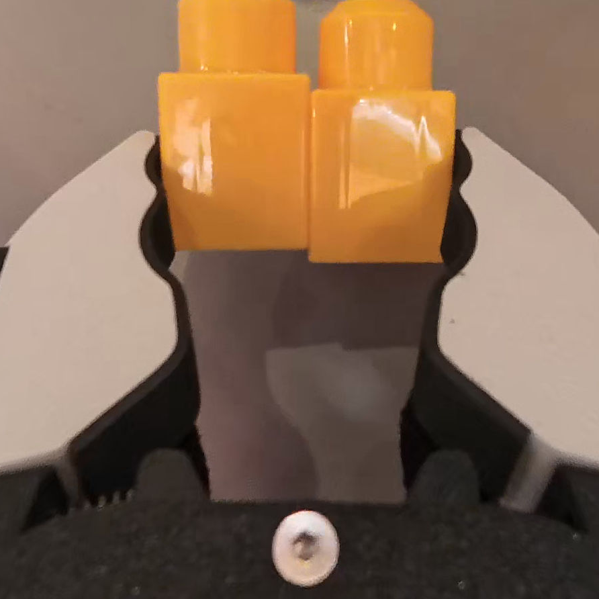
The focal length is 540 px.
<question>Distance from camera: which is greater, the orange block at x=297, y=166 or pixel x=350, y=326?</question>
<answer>pixel x=350, y=326</answer>
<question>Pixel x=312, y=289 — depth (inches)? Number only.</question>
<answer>6.8</answer>
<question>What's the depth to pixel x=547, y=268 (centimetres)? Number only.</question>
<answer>8.4</answer>
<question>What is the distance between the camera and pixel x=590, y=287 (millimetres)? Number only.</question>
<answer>82</answer>
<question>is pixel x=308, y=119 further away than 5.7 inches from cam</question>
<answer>no</answer>
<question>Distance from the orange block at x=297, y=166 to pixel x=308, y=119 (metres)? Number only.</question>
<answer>0.010</answer>
